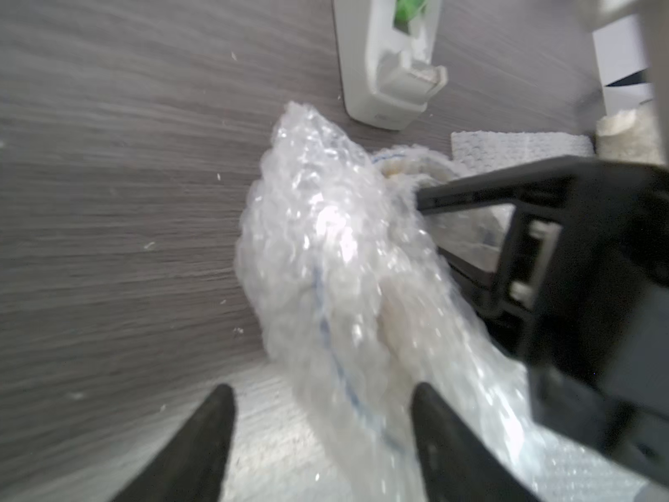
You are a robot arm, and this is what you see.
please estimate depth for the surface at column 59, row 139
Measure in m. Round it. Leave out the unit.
0.10
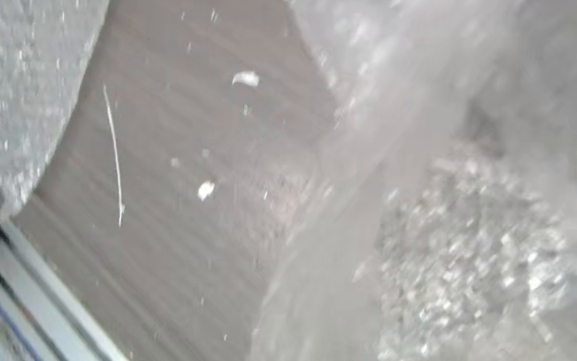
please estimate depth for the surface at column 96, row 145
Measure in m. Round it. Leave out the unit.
0.31
